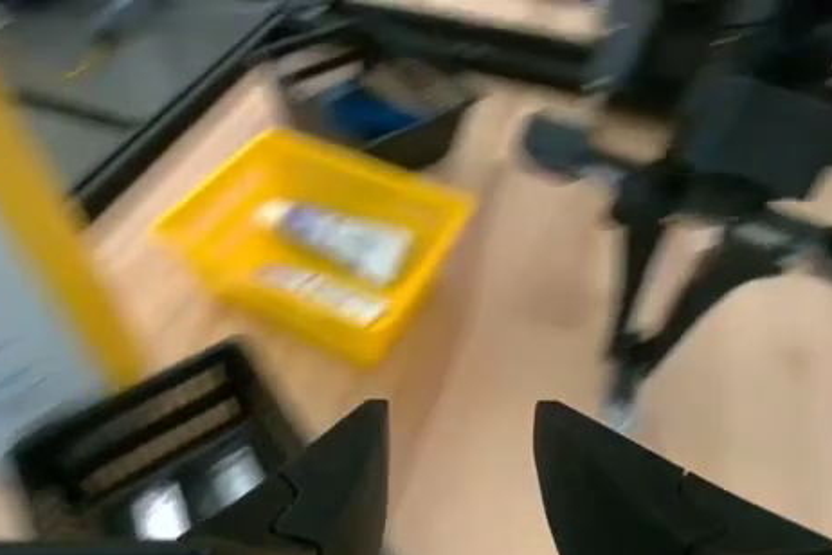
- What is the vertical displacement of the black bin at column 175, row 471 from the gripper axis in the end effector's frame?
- down by 11.2 cm
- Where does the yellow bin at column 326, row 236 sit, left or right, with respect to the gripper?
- left
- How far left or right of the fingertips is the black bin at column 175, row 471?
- left by 13.0 cm
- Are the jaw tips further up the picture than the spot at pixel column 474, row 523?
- yes
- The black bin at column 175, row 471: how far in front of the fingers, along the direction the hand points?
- 15.4 cm
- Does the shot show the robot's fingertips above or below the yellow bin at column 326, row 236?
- below
